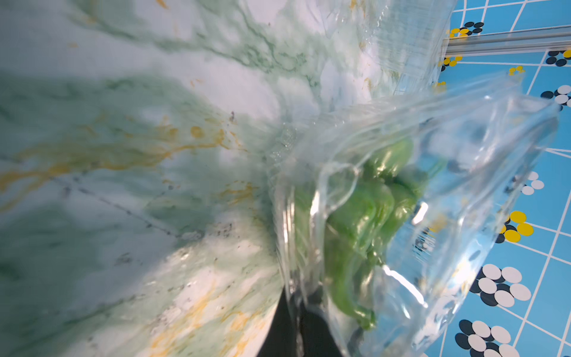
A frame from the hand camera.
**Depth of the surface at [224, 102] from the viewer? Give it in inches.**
Its depth is about 3.4 inches.

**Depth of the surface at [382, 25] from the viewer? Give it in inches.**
Its depth is about 7.8 inches.

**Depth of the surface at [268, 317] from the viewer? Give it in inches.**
Its depth is about 6.1 inches.

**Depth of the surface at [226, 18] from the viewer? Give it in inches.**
Its depth is about 3.1 inches.

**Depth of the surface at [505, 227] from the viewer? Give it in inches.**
Its depth is about 20.4 inches.

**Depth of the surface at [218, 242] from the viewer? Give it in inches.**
Its depth is about 4.0 inches.

